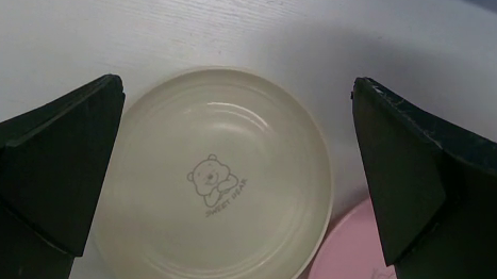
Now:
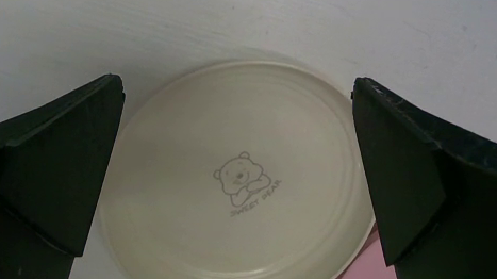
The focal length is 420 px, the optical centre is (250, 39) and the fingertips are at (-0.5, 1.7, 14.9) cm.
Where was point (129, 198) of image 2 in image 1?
[114, 202]
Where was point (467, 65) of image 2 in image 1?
[389, 67]
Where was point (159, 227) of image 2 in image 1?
[141, 230]
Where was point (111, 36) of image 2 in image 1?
[94, 60]
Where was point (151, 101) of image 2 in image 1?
[130, 109]
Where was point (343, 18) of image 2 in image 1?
[279, 36]
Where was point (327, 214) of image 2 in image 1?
[292, 211]
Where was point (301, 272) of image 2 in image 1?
[274, 267]
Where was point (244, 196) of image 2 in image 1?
[216, 196]
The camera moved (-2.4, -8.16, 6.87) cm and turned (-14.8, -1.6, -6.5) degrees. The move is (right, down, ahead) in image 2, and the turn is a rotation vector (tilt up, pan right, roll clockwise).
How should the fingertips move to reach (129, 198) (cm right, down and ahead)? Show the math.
Same point in image 1: (114, 202)
Lens distortion: small
Corrected for the turn = (114, 202) rotated by (14.8, 1.6, 6.5) degrees = (124, 71)
Shift in y = 71 - 198 = -127 px
Pixels from centre = 71 - 39 = 32 px
Depth = (focal length × move down - pixels from centre × move ahead) / shift = (420 × (-8.16) - 32 × 6.87) / (-127) = (-3427.2 - 219.84) / (-127) = -3647.04 / (-127) = 28.7 cm
Right of the camera ≈ -8.4 cm
Down from the camera ≈ 11.0 cm
Offset = (right, down, depth) - fingertips = (-8.4, 11.0, 28.7) - (-0.5, 1.7, 14.9) = (-7.9, 9.3, 13.8) cm
Is that point where the fingertips would close? no
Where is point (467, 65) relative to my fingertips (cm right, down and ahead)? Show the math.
Same point in image 1: (389, 67)
Lens distortion: small
Corrected for the turn = (389, 67) rotated by (14.8, 1.6, 6.5) degrees = (406, -26)
Shift in y = -26 - 65 = -91 px
Pixels from centre = -26 - 39 = -65 px
Depth = (focal length × move down - pixels from centre × move ahead) / shift = (420 × (-8.16) - (-65) × 6.87) / (-91) = (-3427.2 - (-446.55)) / (-91) = -2980.65 / (-91) = 32.8 cm
Right of the camera ≈ 17.2 cm
Down from the camera ≈ 2.1 cm
Offset = (right, down, depth) - fingertips = (17.2, 2.1, 32.8) - (-0.5, 1.7, 14.9) = (17.7, 0.4, 17.9) cm
Is that point where the fingertips would close? no
